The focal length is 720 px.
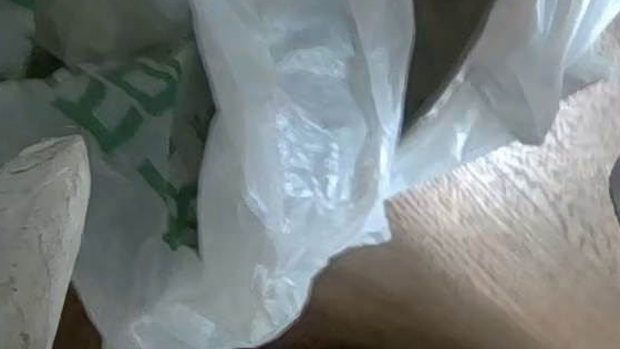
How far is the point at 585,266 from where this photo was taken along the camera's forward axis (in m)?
0.655

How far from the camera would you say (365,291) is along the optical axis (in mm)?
615

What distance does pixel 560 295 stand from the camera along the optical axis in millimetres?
667

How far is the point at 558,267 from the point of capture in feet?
2.128

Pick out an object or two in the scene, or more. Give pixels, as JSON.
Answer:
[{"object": "loose trash bag", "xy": [249, 86]}]

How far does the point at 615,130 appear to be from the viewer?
0.587 m
